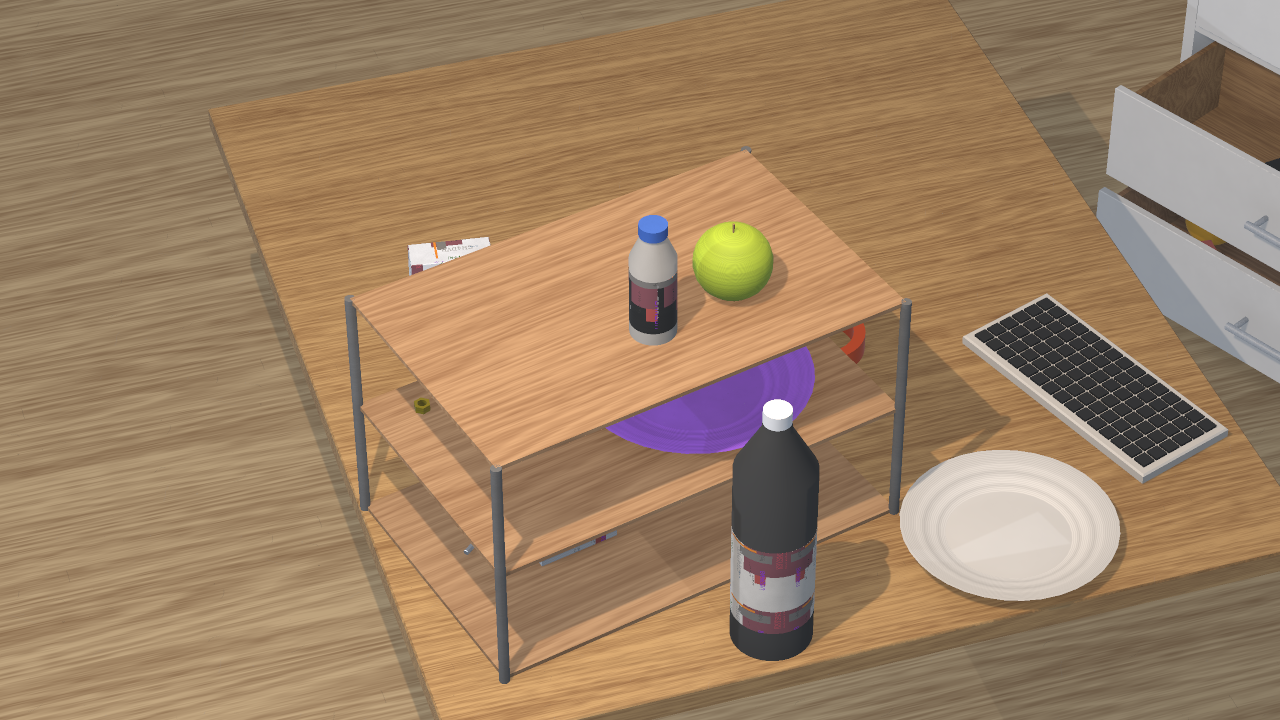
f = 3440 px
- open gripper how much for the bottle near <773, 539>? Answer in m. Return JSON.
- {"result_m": 0.09}
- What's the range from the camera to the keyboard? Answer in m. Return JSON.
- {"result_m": 3.89}
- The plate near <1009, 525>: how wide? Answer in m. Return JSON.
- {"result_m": 0.24}
